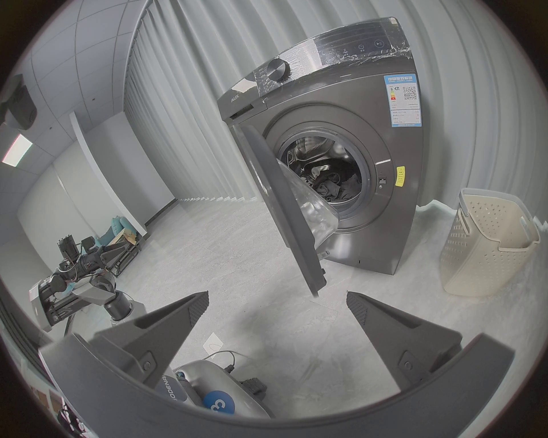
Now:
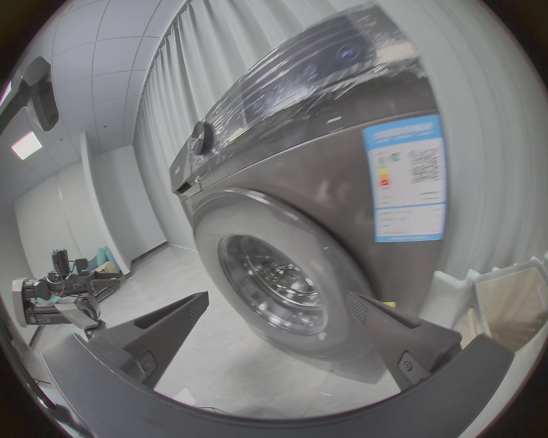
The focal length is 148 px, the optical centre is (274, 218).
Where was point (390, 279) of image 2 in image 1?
[400, 149]
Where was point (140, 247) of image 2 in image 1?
[151, 209]
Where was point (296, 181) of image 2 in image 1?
[352, 96]
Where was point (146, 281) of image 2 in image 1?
[167, 236]
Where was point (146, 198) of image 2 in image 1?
[148, 160]
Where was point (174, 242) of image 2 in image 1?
[185, 197]
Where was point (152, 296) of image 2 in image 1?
[177, 245]
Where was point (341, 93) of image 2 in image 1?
[376, 60]
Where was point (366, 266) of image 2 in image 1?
[387, 142]
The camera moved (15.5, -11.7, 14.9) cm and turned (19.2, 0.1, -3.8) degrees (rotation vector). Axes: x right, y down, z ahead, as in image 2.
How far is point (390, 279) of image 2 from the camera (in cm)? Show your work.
In image 1: (400, 149)
Lens distortion: too large to triangulate
Depth ≈ 13.6 cm
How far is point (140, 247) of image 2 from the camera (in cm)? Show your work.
In image 1: (151, 209)
Lens distortion: too large to triangulate
Depth ≈ 259.2 cm
